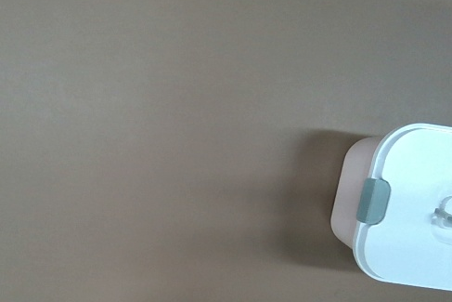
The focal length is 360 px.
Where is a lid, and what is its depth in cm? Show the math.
Pixel: (414, 239)
Endpoints: (414, 124), (414, 284)
Size in the image = 284 - 124 = 160 px
Actual size ~ 24.1 cm
Distance from the camera = focal length * actual size / size in the image = 360 * 24.1 / 160 = 54.2 cm
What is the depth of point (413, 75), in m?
0.641
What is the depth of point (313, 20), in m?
0.613
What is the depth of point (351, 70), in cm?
63.2
